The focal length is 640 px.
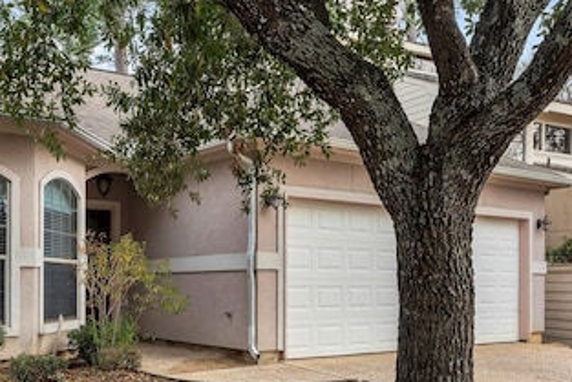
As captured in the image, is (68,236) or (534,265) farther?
(534,265)

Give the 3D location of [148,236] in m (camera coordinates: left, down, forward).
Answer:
(2.34, 0.78, 10.66)

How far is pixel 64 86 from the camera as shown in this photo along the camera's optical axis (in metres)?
4.56

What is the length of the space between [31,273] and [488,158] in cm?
579

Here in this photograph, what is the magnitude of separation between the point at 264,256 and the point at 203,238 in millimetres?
1451

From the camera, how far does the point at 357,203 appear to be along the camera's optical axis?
935 centimetres

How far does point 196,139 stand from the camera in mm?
4936

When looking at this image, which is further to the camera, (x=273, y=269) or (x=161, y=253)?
(x=161, y=253)

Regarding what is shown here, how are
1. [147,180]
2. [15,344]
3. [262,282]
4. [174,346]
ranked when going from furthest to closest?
[174,346] → [262,282] → [15,344] → [147,180]

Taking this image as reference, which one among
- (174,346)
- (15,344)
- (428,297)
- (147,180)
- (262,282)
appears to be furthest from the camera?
(174,346)

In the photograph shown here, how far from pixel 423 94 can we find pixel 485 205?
13.8ft

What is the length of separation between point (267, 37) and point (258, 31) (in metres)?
0.05

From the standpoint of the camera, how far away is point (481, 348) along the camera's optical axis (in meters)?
10.2

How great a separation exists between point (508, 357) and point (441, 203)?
7226 millimetres

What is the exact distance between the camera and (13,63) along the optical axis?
161 inches

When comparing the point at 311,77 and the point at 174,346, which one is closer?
the point at 311,77

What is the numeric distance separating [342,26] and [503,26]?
248 cm

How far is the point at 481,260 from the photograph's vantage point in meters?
10.7

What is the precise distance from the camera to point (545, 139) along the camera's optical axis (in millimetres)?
18565

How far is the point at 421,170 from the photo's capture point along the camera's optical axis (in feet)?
9.82

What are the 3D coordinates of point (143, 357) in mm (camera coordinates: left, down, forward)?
(1988, 2317, 8548)

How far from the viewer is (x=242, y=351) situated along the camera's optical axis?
27.5 feet

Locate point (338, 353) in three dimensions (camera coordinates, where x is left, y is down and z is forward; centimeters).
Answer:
(-75, 232, 901)
